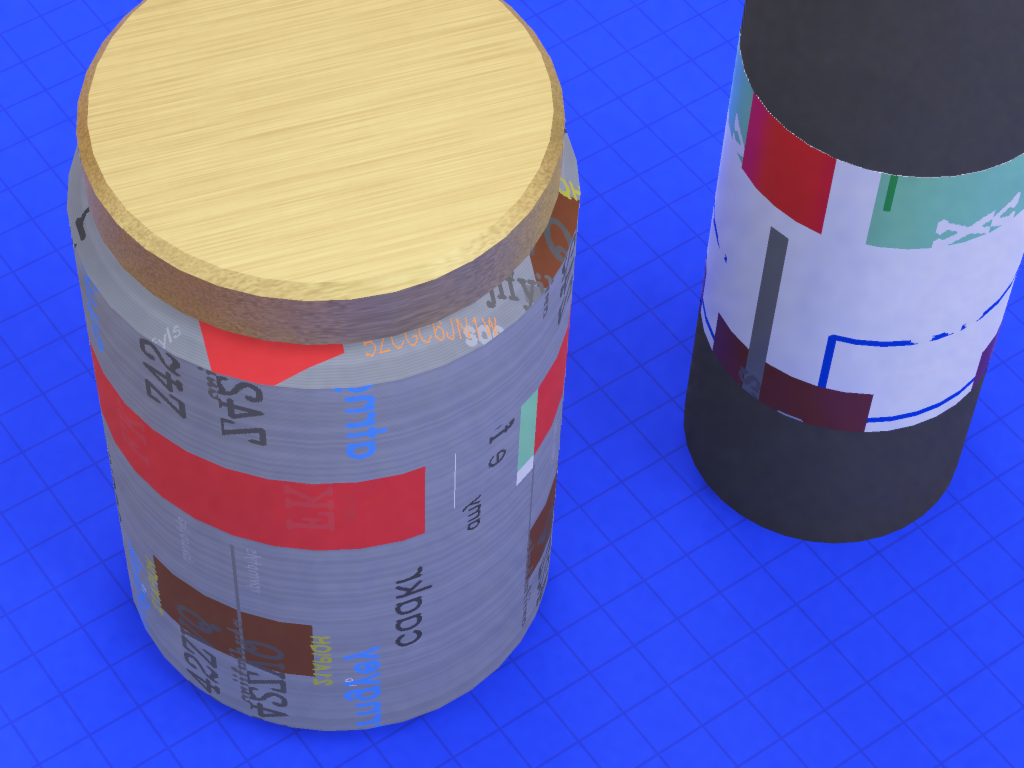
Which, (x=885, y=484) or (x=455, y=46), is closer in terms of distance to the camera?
(x=455, y=46)

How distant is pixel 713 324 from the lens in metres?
0.49

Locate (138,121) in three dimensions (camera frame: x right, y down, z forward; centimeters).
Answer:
(-6.0, -4.2, 39.9)

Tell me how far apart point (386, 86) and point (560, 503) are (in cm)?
14.2

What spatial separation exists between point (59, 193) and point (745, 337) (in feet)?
0.58

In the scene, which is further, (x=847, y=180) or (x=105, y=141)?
(x=847, y=180)

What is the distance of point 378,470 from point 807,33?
4.02 inches

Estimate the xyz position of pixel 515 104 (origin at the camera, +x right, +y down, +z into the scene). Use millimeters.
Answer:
(1, -45, 404)

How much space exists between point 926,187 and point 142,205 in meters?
0.14

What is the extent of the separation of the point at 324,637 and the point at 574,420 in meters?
0.10

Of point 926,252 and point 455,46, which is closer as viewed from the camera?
point 455,46

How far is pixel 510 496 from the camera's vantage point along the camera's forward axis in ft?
1.46

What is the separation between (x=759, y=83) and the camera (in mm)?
435

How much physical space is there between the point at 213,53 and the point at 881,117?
0.367 ft

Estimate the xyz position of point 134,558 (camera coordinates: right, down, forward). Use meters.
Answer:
(-0.072, 0.033, 0.473)

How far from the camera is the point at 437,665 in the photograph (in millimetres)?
472

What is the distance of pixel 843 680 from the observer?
0.50m

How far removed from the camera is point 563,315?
0.43m

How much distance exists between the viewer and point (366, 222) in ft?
1.27

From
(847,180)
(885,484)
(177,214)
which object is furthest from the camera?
(885,484)

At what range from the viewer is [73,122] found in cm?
58.3

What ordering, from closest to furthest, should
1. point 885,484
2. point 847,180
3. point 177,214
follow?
point 177,214 < point 847,180 < point 885,484

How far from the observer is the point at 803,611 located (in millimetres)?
509
